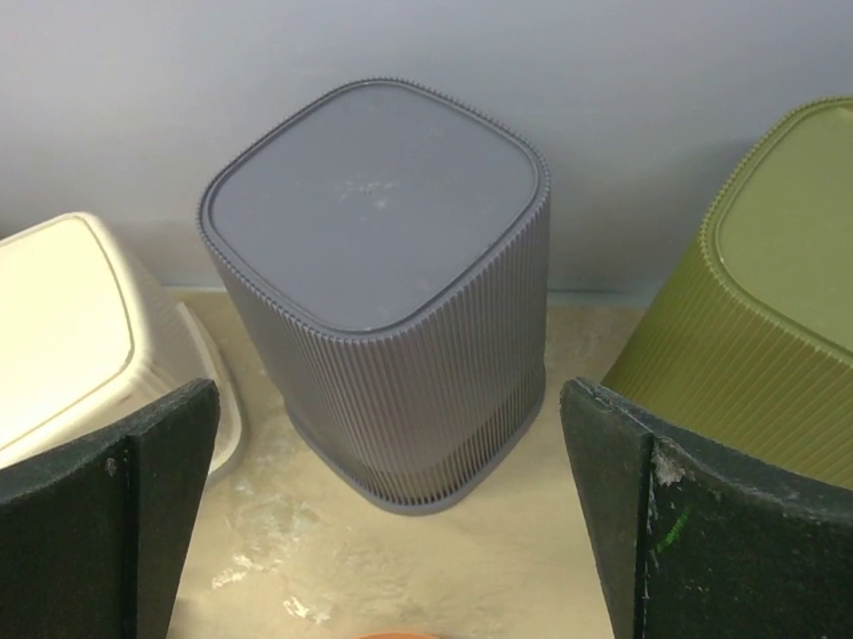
- lateral move to align with the grey ribbed plastic bin near [379, 266]: Left by 7 mm
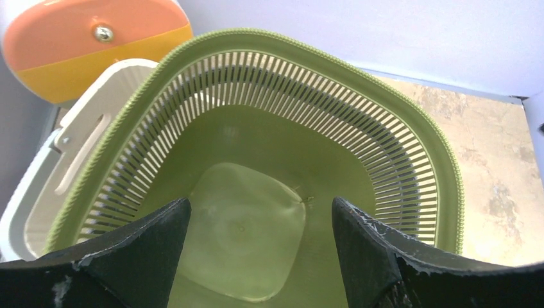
- lateral move to align with the green basket near [256, 128]: Left by 17 mm
